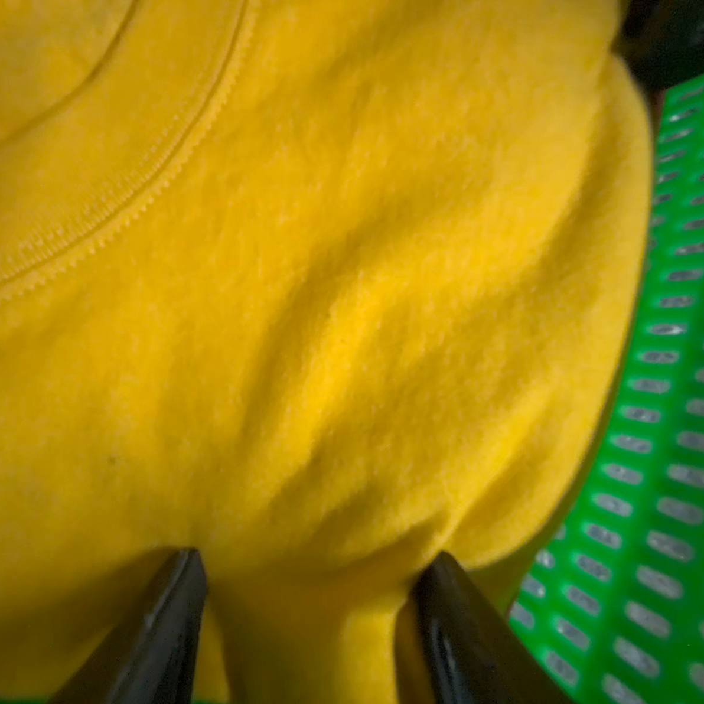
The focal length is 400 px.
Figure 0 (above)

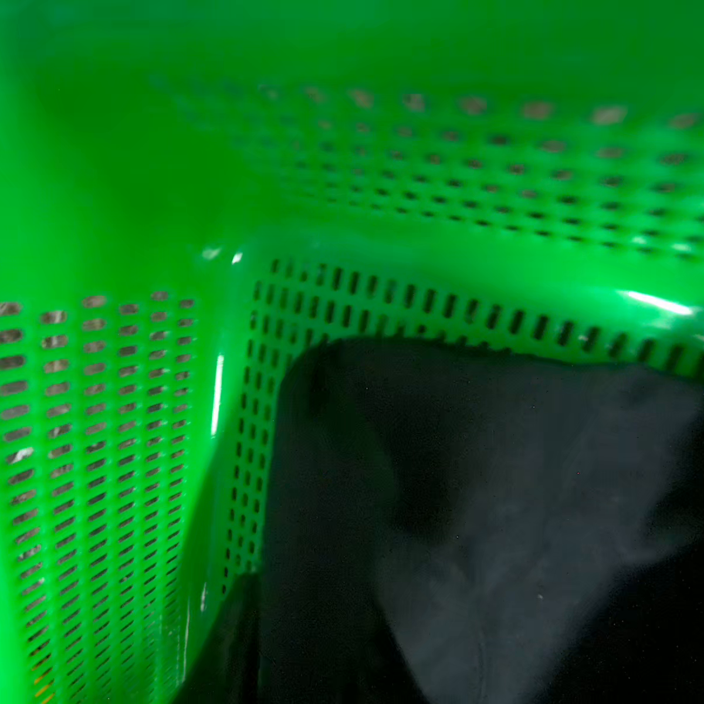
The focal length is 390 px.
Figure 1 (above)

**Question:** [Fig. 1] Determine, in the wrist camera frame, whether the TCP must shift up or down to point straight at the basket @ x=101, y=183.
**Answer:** up

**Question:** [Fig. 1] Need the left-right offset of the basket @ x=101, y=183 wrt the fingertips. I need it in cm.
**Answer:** left: 5.0 centimetres

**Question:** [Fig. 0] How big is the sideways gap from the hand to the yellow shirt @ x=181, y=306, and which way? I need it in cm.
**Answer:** left: 3.0 centimetres

